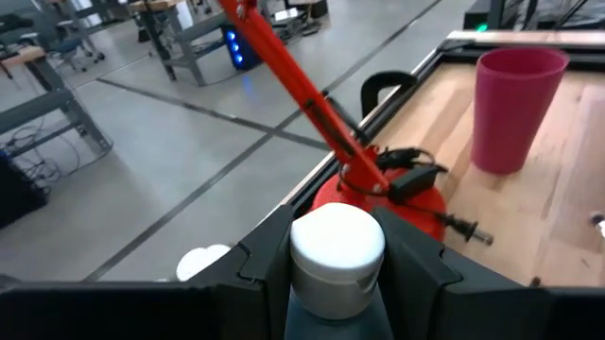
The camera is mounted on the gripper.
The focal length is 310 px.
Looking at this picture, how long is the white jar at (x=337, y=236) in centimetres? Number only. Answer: 3.3
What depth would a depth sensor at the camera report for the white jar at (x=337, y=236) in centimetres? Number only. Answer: 8.4
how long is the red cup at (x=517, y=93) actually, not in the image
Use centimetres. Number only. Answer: 14.0
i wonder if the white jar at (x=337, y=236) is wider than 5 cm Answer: no
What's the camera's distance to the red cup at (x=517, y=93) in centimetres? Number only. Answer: 29.6
